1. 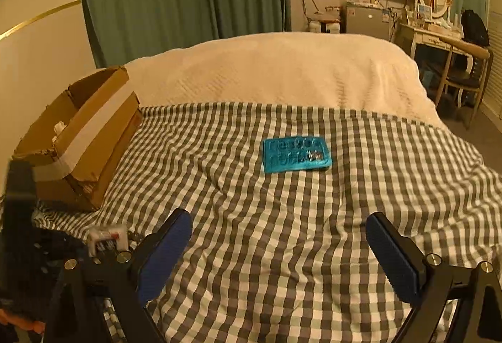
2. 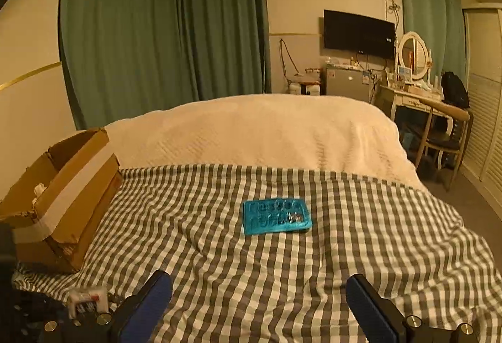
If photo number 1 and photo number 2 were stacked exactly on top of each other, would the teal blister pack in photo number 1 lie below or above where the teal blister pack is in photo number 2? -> above
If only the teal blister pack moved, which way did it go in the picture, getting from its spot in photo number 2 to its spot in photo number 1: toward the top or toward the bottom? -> toward the top
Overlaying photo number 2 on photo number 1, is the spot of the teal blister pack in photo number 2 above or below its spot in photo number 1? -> below
